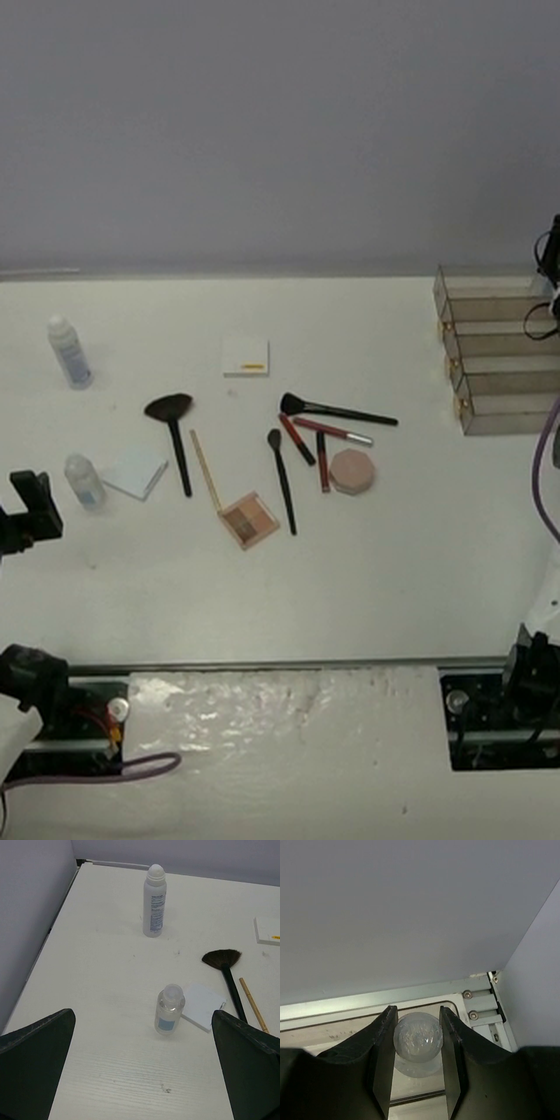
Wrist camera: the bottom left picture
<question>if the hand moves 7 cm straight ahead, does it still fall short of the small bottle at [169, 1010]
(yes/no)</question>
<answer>yes</answer>
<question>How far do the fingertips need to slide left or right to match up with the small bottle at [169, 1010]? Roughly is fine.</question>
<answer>right by 3 cm</answer>
